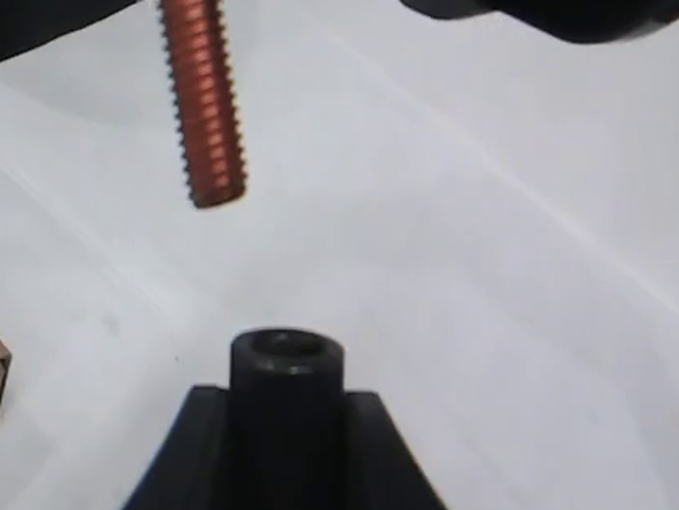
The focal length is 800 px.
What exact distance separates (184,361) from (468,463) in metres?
0.154

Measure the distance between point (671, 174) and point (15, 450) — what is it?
1.387ft

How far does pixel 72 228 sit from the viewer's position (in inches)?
17.14

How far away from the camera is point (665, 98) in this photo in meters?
0.517

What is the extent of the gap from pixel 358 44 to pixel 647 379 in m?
0.317

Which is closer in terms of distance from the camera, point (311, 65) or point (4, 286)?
point (4, 286)

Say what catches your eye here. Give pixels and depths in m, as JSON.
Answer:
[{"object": "copper bolt", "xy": [197, 72], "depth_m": 0.097}, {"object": "black sleeve", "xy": [286, 403], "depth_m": 0.104}]

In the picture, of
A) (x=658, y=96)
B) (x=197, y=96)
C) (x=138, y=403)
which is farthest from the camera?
(x=658, y=96)

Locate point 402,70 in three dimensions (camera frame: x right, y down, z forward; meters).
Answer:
(0.048, -0.142, 0.615)

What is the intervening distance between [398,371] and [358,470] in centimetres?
35.7

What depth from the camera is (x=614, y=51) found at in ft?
1.716

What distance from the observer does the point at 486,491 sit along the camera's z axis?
1.366 ft

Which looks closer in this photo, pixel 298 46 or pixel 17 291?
pixel 17 291

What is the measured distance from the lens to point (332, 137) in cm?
58.5

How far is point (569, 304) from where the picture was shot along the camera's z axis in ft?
1.805

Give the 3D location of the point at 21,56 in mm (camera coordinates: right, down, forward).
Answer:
(-215, -135, 526)

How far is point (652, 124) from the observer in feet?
1.734

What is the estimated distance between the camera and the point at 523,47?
0.554 metres
